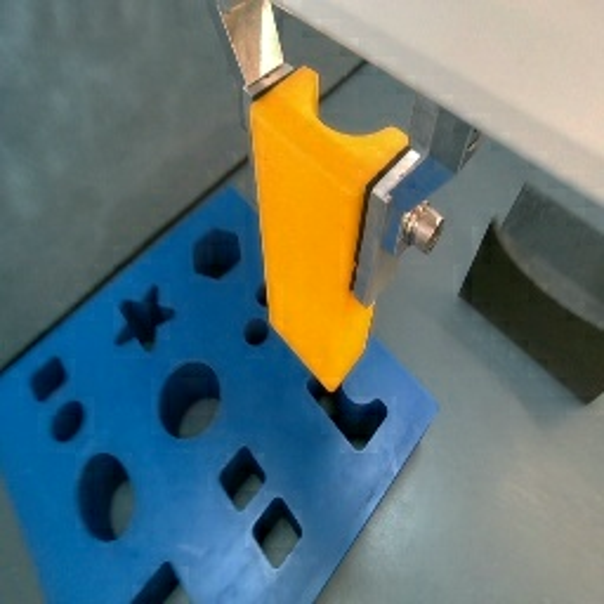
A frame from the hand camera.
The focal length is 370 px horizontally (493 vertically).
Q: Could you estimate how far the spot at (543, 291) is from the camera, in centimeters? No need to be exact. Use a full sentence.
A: The camera's distance to the spot at (543, 291) comes out to 28 centimeters.
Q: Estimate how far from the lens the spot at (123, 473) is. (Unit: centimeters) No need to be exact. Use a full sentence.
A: In this image, the depth of the spot at (123, 473) is roughly 27 centimeters.
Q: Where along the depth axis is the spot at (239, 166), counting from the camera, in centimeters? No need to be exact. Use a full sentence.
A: The spot at (239, 166) lies at roughly 42 centimeters from the camera.
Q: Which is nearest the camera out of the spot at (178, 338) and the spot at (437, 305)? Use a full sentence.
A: Out of the spot at (178, 338) and the spot at (437, 305), closest to the camera is the spot at (178, 338).
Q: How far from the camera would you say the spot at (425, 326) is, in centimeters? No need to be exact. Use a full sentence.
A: From the look of it, the spot at (425, 326) is 33 centimeters from the camera.
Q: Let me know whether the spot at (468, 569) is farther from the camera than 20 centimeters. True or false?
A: true
